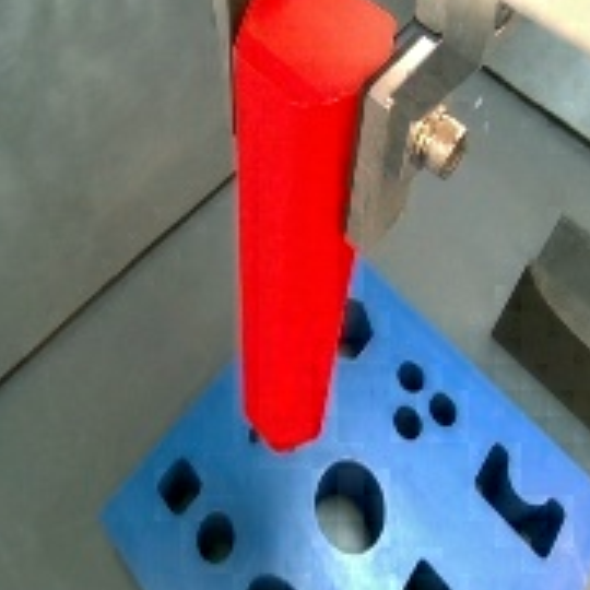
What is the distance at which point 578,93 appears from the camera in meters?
0.56

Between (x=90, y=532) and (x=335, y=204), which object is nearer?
(x=335, y=204)

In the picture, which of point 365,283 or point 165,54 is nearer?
point 365,283

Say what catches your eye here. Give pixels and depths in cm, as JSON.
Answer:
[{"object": "blue block", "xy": [490, 578], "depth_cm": 30.6}]

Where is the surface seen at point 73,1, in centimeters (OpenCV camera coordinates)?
(-16.9, -16.8, 37.6)

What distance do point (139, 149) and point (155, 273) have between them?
82 millimetres

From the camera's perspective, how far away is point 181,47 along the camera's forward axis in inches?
17.40

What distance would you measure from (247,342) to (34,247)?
267 millimetres

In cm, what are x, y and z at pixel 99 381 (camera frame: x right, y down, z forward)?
(-15.2, 5.1, 39.6)

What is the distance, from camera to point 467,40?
4.18 inches

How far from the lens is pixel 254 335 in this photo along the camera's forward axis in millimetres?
193

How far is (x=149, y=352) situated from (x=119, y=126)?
14.2 cm

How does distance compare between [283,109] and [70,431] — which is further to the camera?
[70,431]

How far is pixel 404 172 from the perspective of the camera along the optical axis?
128mm

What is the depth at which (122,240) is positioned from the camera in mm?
434

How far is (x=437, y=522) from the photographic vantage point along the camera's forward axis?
0.32m

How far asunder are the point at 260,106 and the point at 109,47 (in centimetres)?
32.4

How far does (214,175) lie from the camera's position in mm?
481
